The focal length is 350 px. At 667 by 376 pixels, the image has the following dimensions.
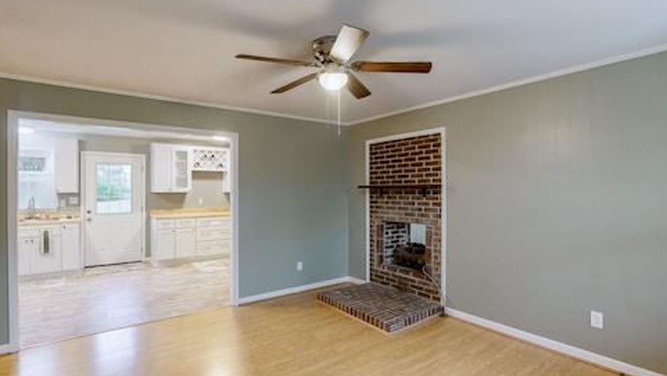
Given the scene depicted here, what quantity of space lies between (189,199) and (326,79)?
5558 mm

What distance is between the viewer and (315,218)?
4814 millimetres

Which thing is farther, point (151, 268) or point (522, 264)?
point (151, 268)

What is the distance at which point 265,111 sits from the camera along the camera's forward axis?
4.35m

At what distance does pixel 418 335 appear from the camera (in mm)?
3282

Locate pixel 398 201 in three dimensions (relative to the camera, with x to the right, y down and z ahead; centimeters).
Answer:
(82, 18, 441)

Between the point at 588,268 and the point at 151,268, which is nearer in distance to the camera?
the point at 588,268

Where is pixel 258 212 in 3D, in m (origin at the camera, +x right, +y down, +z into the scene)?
(-0.94, 0.32, 4.32)

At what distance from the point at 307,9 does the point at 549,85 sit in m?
2.30

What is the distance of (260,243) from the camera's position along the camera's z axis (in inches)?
170

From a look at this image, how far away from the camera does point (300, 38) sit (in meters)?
2.26

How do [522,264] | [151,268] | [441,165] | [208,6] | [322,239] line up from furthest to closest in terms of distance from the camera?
[151,268], [322,239], [441,165], [522,264], [208,6]

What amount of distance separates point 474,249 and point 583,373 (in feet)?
4.27

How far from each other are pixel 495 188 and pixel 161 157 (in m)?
5.72

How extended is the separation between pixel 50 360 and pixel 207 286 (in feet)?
6.99

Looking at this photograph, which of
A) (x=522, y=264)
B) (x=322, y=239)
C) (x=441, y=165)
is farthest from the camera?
(x=322, y=239)

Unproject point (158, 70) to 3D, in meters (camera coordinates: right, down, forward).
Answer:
(-1.44, -0.97, 2.83)

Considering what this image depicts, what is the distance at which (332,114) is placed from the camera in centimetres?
462

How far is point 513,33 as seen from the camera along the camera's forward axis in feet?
7.39

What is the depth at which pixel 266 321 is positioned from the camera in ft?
11.8

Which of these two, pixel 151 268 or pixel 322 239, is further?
pixel 151 268

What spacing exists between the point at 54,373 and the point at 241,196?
7.56ft

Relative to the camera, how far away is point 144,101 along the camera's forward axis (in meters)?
3.55
